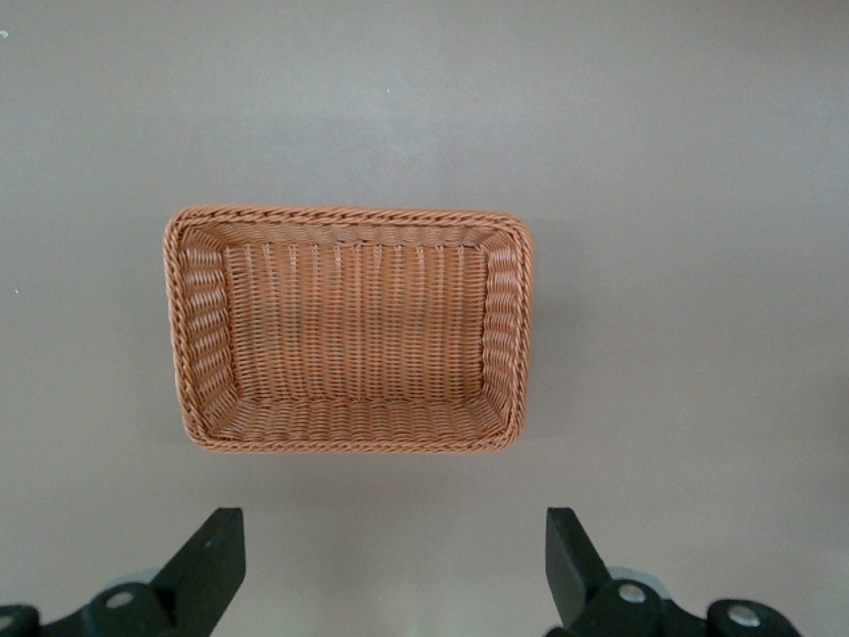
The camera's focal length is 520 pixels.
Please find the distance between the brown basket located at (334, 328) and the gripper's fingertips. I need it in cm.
Roughly 40.3cm
